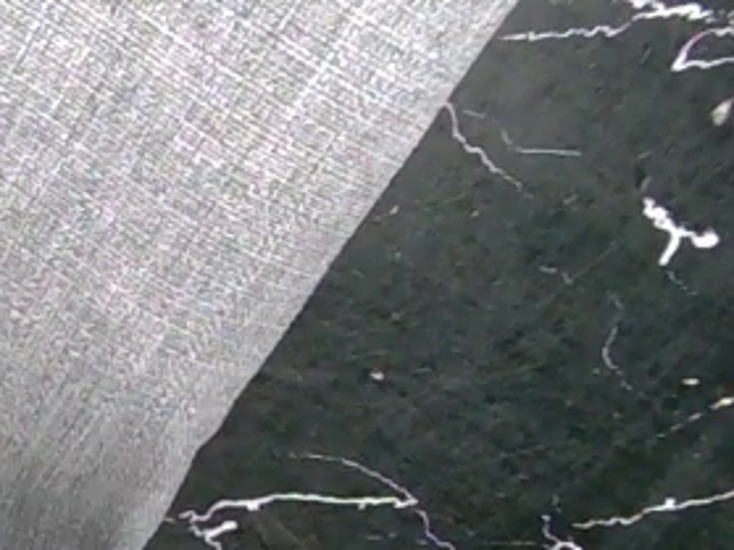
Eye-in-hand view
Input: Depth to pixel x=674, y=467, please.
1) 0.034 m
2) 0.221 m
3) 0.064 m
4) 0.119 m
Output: 2) 0.221 m
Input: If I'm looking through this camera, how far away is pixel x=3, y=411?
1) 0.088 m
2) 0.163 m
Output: 2) 0.163 m
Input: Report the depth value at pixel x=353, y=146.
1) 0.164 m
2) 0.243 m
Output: 1) 0.164 m
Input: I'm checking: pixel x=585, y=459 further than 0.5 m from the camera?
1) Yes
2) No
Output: 2) No
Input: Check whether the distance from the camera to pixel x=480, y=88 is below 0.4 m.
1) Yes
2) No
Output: 1) Yes
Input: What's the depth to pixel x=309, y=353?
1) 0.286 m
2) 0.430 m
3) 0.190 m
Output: 3) 0.190 m
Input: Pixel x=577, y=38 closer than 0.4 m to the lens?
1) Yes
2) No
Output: 1) Yes
